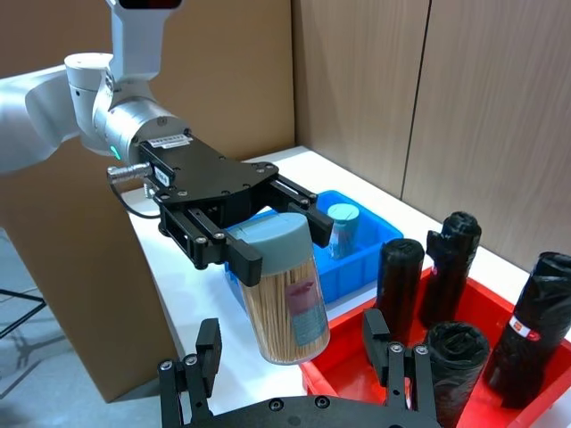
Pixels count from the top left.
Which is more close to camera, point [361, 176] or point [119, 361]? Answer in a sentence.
The nearer to the camera, of point [361, 176] and point [119, 361], is point [361, 176].

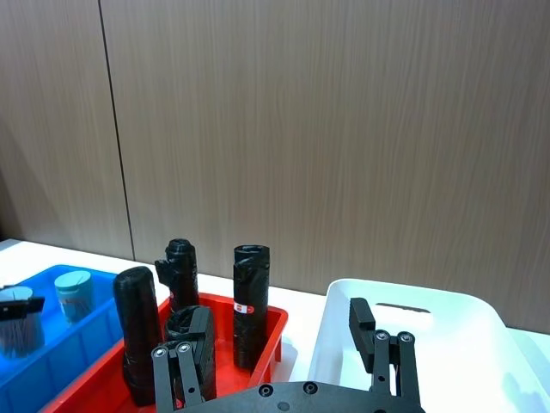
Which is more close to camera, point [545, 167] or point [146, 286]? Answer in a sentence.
The nearer to the camera, of point [545, 167] and point [146, 286], is point [146, 286].

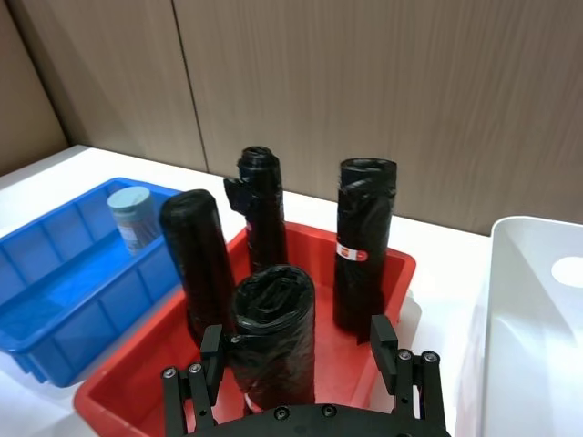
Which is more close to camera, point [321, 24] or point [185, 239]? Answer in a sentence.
The nearer to the camera, of point [321, 24] and point [185, 239], is point [185, 239].

